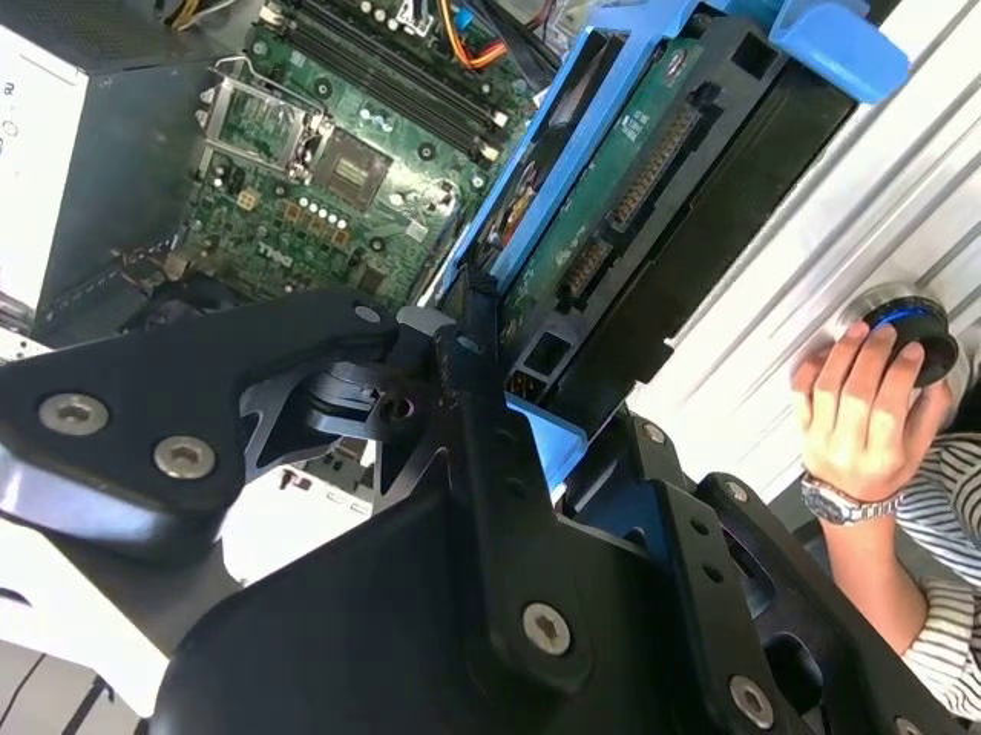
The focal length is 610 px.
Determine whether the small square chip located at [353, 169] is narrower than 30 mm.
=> No.
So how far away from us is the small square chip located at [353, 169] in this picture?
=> 40.4 cm.
